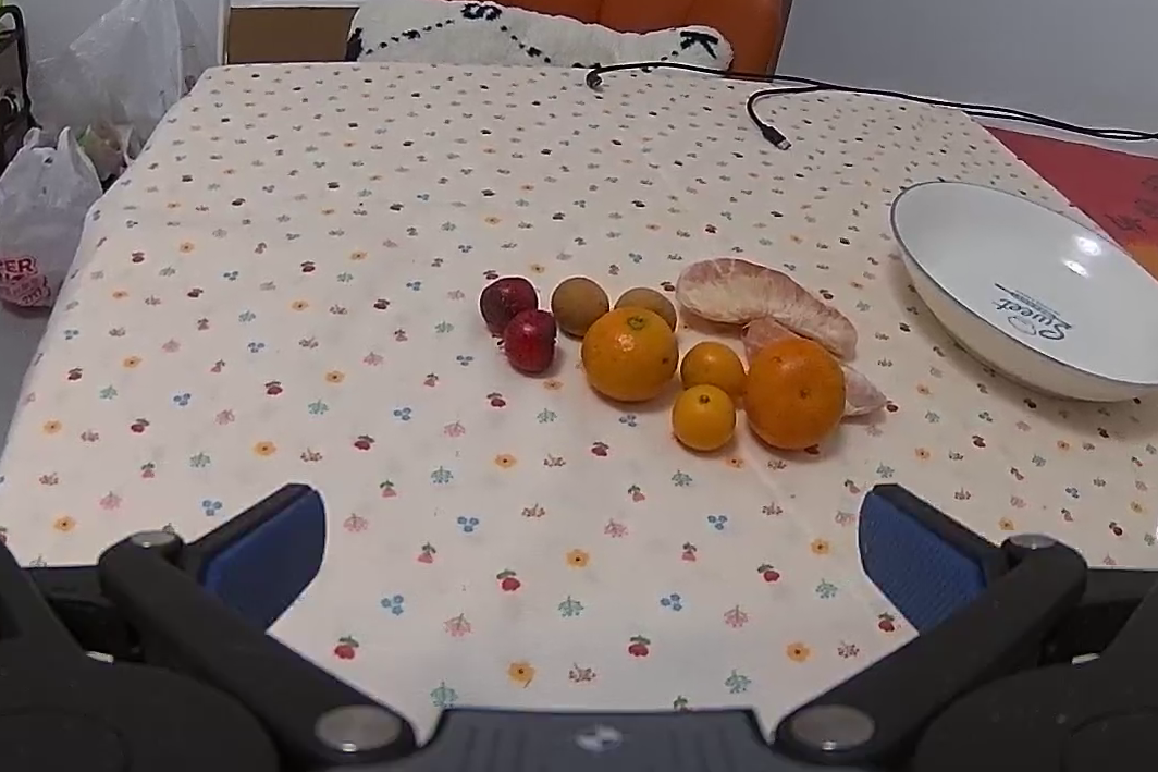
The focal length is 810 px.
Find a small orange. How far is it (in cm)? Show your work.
Pixel: (795, 400)
Edge pixels: (789, 450), (800, 337)
Size in pixels = √((800 − 789)² + (450 − 337)²) = 114 px
Actual size ≈ 4.4 cm
Depth = focal length × actual size / size in pixels = 810 × 4.4 / 114 = 31.3 cm
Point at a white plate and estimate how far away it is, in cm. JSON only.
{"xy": [1030, 286], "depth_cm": 45.4}
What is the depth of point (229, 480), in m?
0.25
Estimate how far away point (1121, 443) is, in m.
0.35
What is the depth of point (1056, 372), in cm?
33.5
